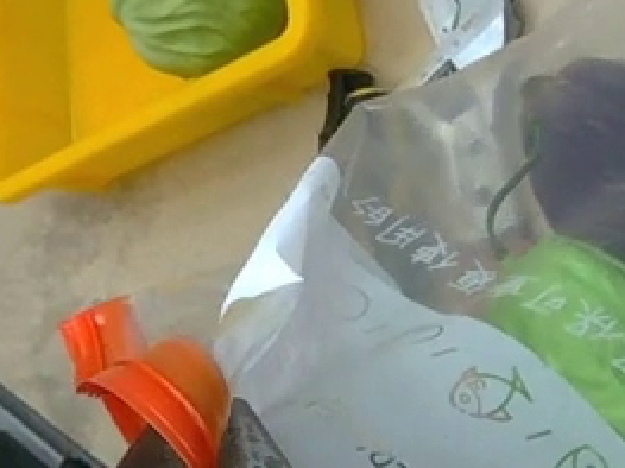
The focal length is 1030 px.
What is the direct line distance between the whitish label near column 436, row 400 and the zipper strip near column 160, row 388?
4.2 cm
So how far away from us is the whitish label near column 436, row 400 in this picture?
15.3 cm
Depth estimate for the zipper strip near column 160, row 388, please.
13.4 cm
What depth does the camera see the surface at column 281, row 459 at?
11.8 cm
From this vantage point, how far off is the surface at column 70, row 36?
64.1 cm
Next: the surface at column 198, row 58 or the surface at column 112, row 454, which is closer to the camera?
The surface at column 198, row 58
How far is the surface at column 62, row 127 from where the picture was taken?
61.9 cm
Is the surface at column 27, row 357 in excess of 30 cm from the lens? Reply YES or NO.
YES
